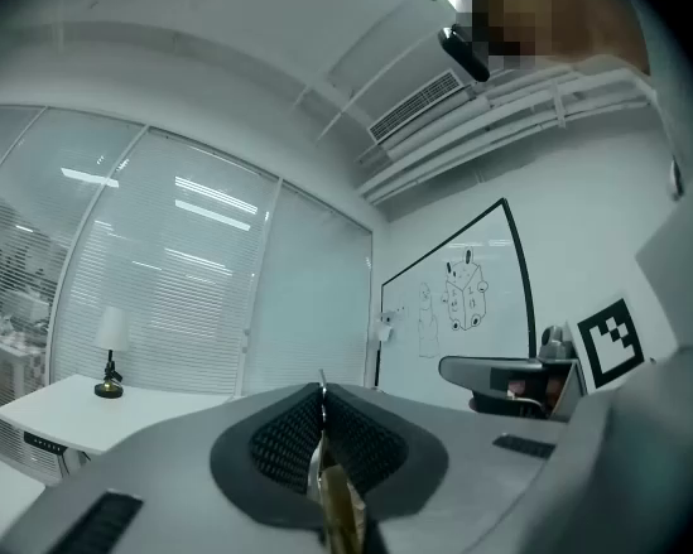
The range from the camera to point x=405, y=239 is 2.13 m.
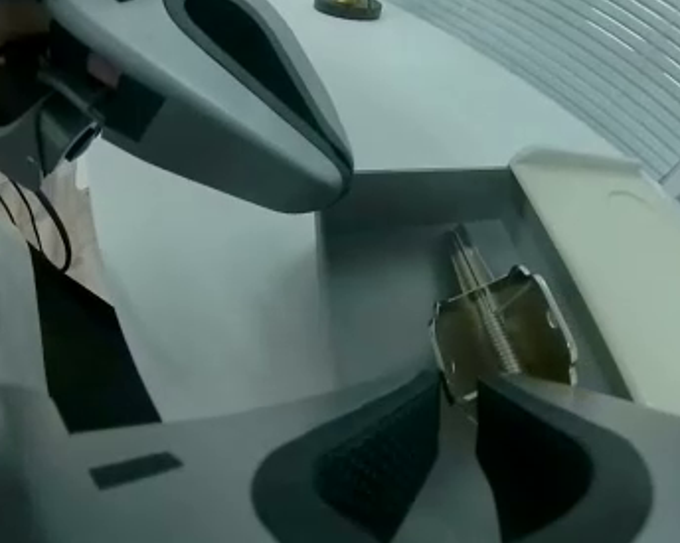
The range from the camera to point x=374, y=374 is 0.16 m.
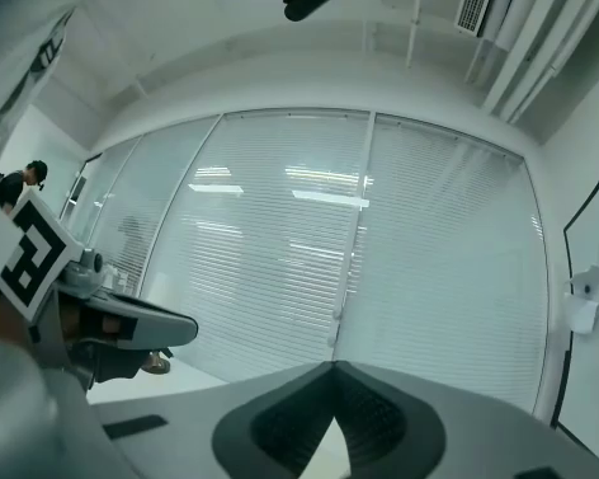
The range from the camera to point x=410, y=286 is 0.65 m.
